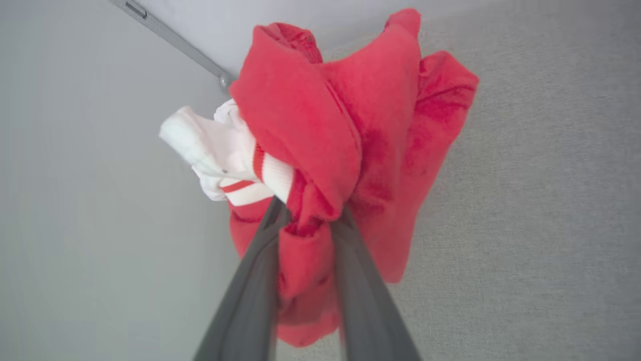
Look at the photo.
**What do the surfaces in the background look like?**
They are plain, pale grey and whitish surfaces.

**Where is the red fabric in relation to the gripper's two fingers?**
The red fabric is at the tips of the gripper's fingers, with part of it bunched between them.

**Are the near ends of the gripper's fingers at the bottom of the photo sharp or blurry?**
They are blurry.

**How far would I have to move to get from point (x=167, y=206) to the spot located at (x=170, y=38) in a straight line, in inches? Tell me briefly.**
About 12.7 inches.

